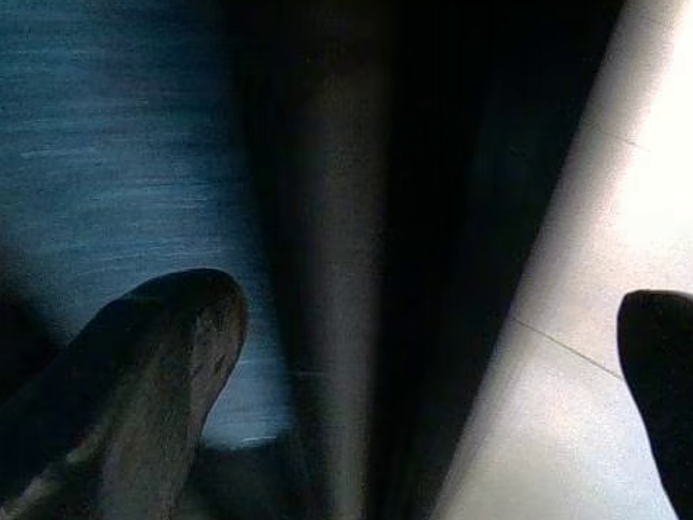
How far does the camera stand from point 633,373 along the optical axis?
0.10 metres

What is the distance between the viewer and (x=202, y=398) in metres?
0.09

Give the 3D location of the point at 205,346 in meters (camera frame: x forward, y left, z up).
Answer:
(0.087, 0.020, -0.013)

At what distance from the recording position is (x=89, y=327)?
65 mm

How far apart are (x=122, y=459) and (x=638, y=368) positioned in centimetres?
7.8

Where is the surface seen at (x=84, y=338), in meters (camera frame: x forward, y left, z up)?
(0.064, 0.028, -0.008)

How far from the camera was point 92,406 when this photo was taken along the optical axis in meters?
0.06

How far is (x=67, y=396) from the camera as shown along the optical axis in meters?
0.06

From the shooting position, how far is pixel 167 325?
0.08m

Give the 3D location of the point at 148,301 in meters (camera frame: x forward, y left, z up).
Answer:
(0.075, 0.025, -0.005)

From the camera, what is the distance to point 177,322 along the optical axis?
0.08 metres

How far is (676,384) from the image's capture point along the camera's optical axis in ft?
0.27

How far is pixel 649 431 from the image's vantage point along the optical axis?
3.68 inches
